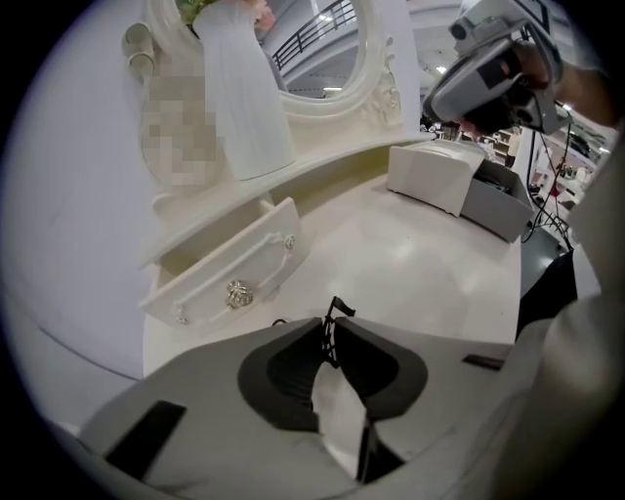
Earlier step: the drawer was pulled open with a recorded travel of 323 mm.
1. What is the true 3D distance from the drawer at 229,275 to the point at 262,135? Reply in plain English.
The vector from the drawer at 229,275 to the point at 262,135 has a length of 0.160 m.
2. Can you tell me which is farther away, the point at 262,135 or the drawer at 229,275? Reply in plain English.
Of the point at 262,135 and the drawer at 229,275, the one farther from the camera is the point at 262,135.
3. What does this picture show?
A fisheye view of a cream dressing table with an open drawer, a white vase and an oval mirror, with a gripper in the foreground and another handheld device at the upper right.
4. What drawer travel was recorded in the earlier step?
The recorded drawer travel was 323 mm.
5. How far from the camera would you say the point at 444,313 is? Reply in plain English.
The point at 444,313 is at a depth of 0.104 m.
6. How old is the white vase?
The photo can't show how old the vase is.
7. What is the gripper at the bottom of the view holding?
Nothing that can be seen
